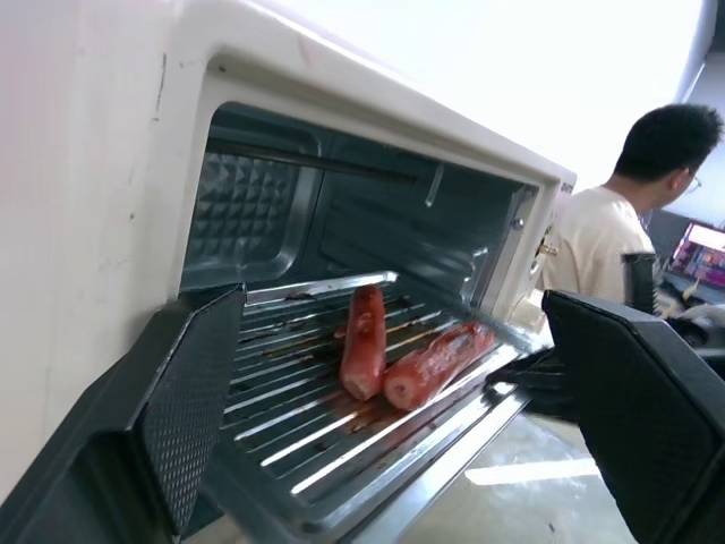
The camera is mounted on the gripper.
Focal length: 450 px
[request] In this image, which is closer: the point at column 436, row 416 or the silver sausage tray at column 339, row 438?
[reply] silver sausage tray at column 339, row 438
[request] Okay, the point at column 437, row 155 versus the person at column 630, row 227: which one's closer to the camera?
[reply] point at column 437, row 155
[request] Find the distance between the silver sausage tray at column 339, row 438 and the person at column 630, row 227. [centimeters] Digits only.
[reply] 107.8
